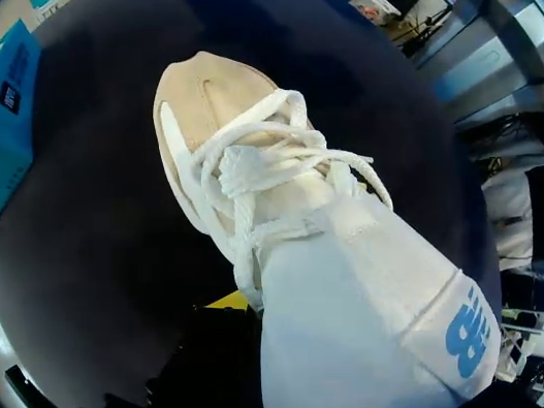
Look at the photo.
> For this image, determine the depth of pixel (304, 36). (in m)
Approx. 0.252 m.
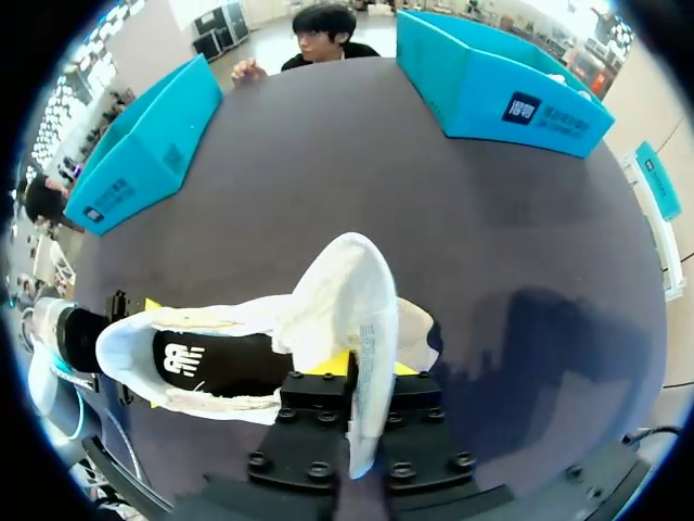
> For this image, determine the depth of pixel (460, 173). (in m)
Approx. 0.244 m.
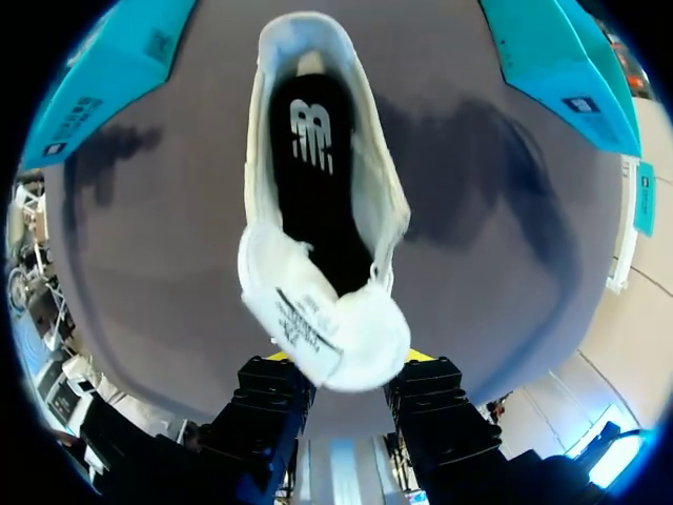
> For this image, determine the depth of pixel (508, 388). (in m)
Approx. 0.392 m.
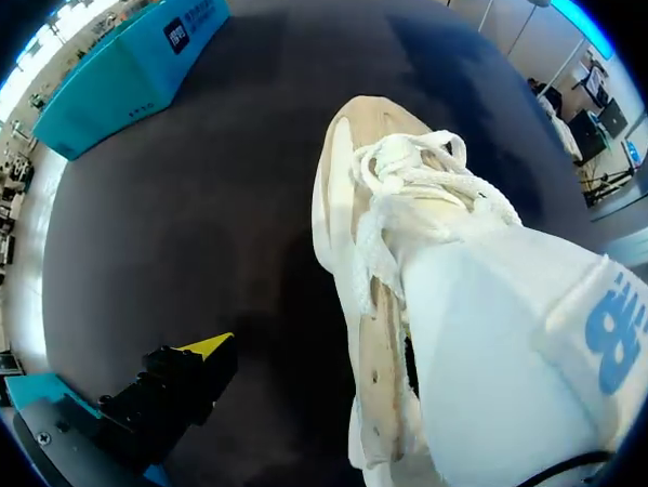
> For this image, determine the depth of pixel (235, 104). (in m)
Approx. 0.203 m.
